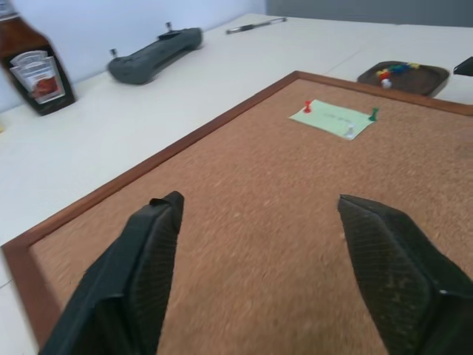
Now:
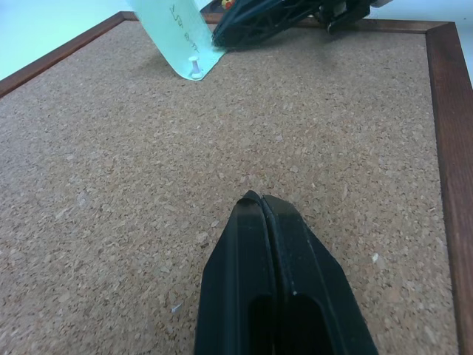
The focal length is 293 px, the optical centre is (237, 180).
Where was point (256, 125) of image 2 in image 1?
[386, 180]
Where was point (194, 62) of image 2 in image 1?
[350, 128]
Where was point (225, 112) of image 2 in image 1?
[366, 167]
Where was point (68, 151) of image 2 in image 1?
[267, 169]
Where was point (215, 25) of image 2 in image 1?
[367, 95]
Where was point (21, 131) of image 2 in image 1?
[239, 150]
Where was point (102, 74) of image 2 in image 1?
[284, 121]
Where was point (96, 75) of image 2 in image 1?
[281, 120]
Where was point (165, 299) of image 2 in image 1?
[321, 258]
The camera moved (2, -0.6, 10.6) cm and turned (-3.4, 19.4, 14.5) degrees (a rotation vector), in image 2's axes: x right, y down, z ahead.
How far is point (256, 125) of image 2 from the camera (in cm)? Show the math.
Match in image 1: (386, 180)
Lens distortion: small
Without the rotation = (386, 180) rotated by (3.4, -19.4, -14.5) degrees = (271, 141)
Parallax in y = 141 - 125 = 16 px
Pixels from centre = 141 - 180 = -39 px
Depth = (focal length · move down - pixels from centre · move ahead) / parallax = (293 · (-0.6) - (-39) · 10.6) / 16 = (-175.8 - (-413.4)) / 16 = 237.6 / 16 = 14.8 cm
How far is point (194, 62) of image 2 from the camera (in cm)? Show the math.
Match in image 1: (350, 128)
Lens distortion: small
Without the rotation = (350, 128) rotated by (3.4, -19.4, -14.5) degrees = (230, 100)
Parallax in y = 100 - 62 = 38 px
Pixels from centre = 100 - 180 = -80 px
Depth = (focal length · move down - pixels from centre · move ahead) / parallax = (293 · (-0.6) - (-80) · 10.6) / 38 = (-175.8 - (-848)) / 38 = 672.2 / 38 = 17.7 cm
